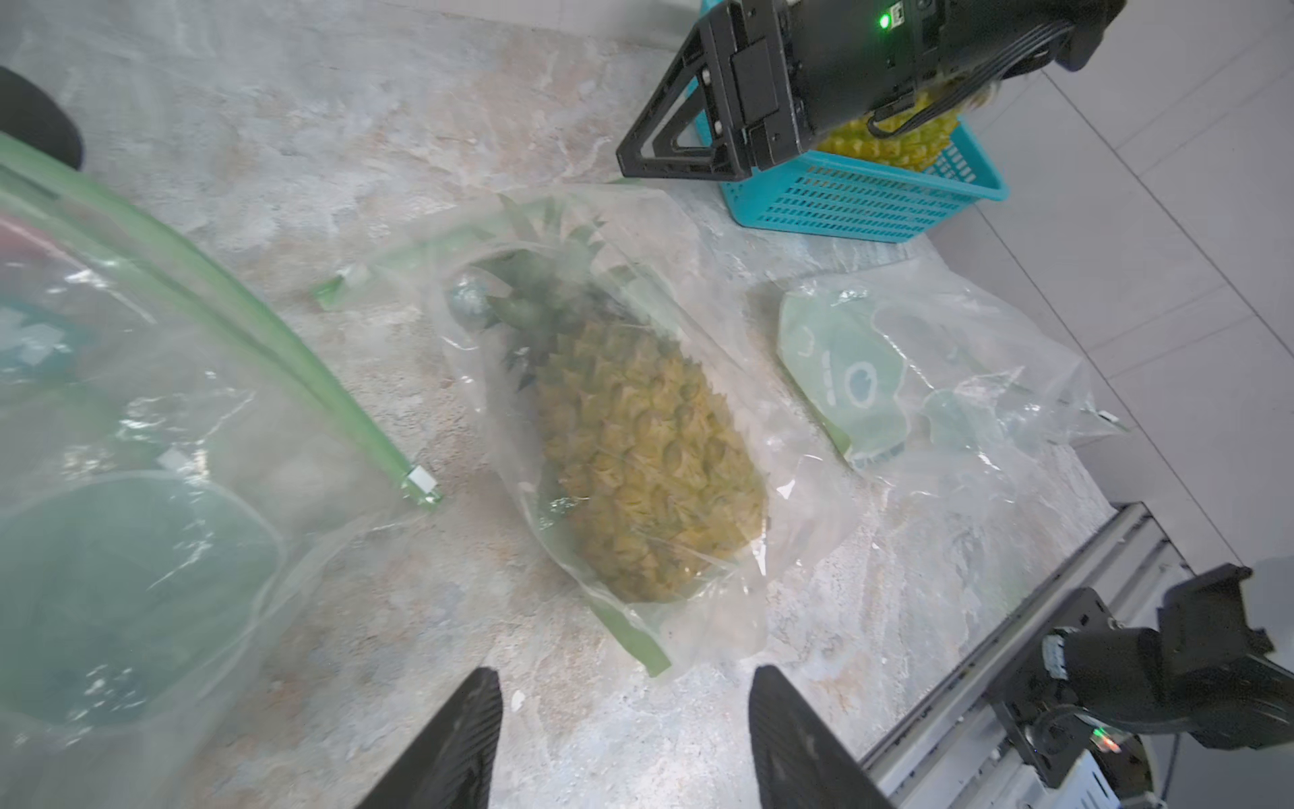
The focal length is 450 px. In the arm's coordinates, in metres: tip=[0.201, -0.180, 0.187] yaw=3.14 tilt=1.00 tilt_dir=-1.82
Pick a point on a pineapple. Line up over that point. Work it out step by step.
Pineapple: pixel (644, 447)
Where the gripper would land: (511, 679)
Offset right in the picture: about 0.037 m
Offset up in the picture: about 0.089 m
Picture right, in the arm's axes = (cos(yaw), sin(yaw)) = (cos(3.14), sin(3.14)) = (-1.000, 0.002)
Picture up, in the arm's axes = (-sin(yaw), cos(yaw)) = (-0.002, -1.000)
Move = offset right * picture right + offset up * picture up = 0.037 * (-1.000, 0.002) + 0.089 * (-0.002, -1.000) = (-0.037, -0.089) m
Target = tip + move = (0.201, -0.180) + (-0.037, -0.089) = (0.164, -0.269) m
Distance to move = sqrt((-0.037)^2 + (-0.089)^2) = 0.096 m
Lined up before the move (within 0.02 m)? 0.096 >= 0.02, so no
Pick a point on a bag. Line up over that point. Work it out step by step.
Bag: pixel (676, 493)
Where the gripper would land: (511, 679)
Offset right in the picture: about 0.053 m
Offset up in the picture: about 0.070 m
Picture right, in the arm's axes = (cos(yaw), sin(yaw)) = (cos(3.14), sin(3.14)) = (-1.000, 0.002)
Picture up, in the arm's axes = (-sin(yaw), cos(yaw)) = (-0.002, -1.000)
Move = offset right * picture right + offset up * picture up = 0.053 * (-1.000, 0.002) + 0.070 * (-0.002, -1.000) = (-0.053, -0.070) m
Target = tip + move = (0.201, -0.180) + (-0.053, -0.070) = (0.148, -0.250) m
Distance to move = sqrt((-0.053)^2 + (-0.070)^2) = 0.088 m
Lined up before the move (within 0.02 m)? 0.088 >= 0.02, so no
